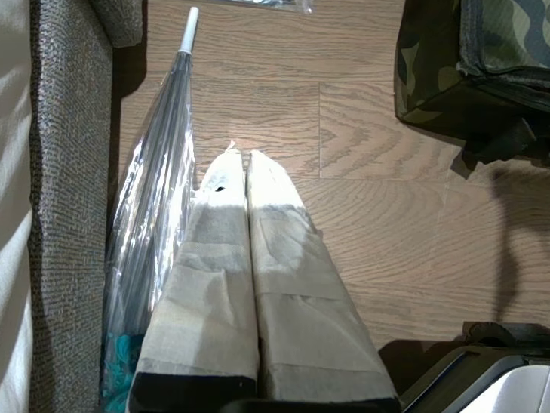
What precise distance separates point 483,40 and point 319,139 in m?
0.226

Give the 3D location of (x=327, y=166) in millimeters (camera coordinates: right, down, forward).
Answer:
(65, -54, 665)

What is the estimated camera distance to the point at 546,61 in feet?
1.714

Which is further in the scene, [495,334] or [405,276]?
[405,276]

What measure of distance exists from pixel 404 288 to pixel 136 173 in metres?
0.376

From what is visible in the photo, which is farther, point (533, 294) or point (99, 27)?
point (533, 294)

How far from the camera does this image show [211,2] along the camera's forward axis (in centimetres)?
66.8

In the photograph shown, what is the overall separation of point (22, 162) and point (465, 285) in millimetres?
578

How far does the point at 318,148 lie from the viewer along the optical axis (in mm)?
666

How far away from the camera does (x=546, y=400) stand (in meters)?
0.413

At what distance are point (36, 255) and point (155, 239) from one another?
278 mm

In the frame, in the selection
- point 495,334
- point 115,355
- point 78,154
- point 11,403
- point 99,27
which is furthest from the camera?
point 495,334

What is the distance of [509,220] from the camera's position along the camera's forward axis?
0.691 m

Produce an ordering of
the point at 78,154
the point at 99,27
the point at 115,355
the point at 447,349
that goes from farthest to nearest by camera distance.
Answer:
the point at 447,349
the point at 115,355
the point at 99,27
the point at 78,154

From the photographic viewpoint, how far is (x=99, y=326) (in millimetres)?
483

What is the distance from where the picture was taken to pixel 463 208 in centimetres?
68.4

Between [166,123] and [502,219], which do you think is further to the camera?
[502,219]

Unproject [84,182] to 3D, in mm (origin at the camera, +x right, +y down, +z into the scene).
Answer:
(-162, -20, 391)

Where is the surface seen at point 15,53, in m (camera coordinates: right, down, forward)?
(-0.147, -0.087, 0.251)

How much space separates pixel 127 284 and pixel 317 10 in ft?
1.486

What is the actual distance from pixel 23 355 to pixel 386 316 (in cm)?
48.2

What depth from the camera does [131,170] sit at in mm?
616

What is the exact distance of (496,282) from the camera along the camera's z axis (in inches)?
26.71
